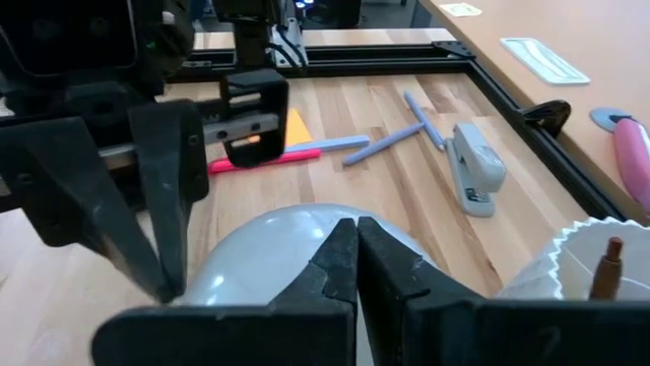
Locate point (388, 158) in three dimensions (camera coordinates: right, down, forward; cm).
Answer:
(6.5, -2.4, 34.1)

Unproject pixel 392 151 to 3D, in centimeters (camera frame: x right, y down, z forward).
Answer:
(7.1, -3.1, 34.6)

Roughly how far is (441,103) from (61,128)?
0.377 meters

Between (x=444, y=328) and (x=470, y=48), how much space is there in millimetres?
542

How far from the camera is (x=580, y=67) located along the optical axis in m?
0.471

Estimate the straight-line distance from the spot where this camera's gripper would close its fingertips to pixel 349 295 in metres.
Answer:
0.048

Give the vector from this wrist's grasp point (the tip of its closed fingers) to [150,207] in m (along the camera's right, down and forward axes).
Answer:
(-0.074, -0.009, 0.011)

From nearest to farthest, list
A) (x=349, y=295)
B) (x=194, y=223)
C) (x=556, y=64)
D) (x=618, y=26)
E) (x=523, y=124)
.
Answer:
(x=349, y=295) < (x=194, y=223) < (x=523, y=124) < (x=556, y=64) < (x=618, y=26)

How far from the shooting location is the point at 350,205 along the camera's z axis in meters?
0.303

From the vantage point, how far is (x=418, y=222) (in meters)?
0.294

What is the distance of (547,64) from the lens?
46.5 centimetres

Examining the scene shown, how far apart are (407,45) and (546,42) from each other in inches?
9.19

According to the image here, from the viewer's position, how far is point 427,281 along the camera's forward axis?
6.5 cm

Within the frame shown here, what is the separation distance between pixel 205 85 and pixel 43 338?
0.305m

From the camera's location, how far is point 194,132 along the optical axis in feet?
0.490

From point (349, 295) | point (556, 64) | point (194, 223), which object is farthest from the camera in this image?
point (556, 64)

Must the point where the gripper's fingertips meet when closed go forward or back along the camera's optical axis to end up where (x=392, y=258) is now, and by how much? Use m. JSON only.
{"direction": "back", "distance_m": 0.034}

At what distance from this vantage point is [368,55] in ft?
1.511

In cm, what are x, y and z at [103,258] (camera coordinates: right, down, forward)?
(-17.5, 6.1, 25.8)

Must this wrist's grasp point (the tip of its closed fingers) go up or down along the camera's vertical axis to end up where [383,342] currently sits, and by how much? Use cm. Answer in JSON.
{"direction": "down", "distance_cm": 1.8}

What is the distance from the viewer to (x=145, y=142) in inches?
5.04

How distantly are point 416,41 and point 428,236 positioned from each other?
33.7 cm

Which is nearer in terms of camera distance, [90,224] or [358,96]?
[90,224]

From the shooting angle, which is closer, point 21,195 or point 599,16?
point 21,195

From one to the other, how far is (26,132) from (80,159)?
0.018m

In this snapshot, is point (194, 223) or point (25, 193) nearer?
point (25, 193)

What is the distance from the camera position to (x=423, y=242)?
0.925 ft
